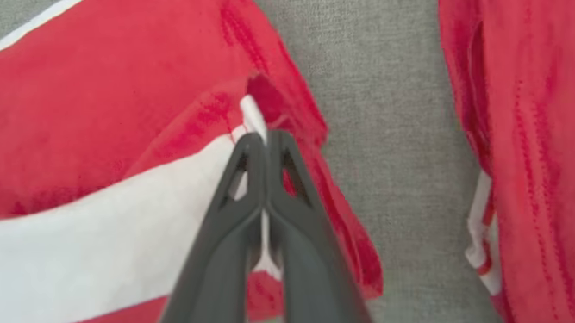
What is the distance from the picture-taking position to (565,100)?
133mm

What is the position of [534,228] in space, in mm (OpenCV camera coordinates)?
(75, 20, 140)

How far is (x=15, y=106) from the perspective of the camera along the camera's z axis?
0.19 m

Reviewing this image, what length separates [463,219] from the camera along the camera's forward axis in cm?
17.1

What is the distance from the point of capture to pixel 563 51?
131 millimetres

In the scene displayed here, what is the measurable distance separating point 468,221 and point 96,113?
161 millimetres

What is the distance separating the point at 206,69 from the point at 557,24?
125mm

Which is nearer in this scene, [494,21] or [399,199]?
[494,21]

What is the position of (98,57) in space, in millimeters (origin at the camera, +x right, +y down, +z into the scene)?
(-88, -48, 187)

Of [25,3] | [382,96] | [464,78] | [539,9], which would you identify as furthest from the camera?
[25,3]

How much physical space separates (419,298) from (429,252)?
1.8cm

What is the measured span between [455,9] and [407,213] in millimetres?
80

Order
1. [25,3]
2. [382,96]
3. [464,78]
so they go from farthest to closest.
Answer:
[25,3]
[382,96]
[464,78]

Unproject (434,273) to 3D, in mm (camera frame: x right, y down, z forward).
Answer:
(55, 42, 173)

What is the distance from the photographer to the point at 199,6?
182mm

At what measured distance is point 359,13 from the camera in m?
0.18

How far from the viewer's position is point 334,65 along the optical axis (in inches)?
7.15

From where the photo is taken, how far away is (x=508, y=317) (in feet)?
0.50

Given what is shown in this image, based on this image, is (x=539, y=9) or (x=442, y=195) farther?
(x=442, y=195)

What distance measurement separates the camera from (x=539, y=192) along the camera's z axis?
138 millimetres

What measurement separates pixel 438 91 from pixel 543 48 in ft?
0.15

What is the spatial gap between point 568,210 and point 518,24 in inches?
2.29
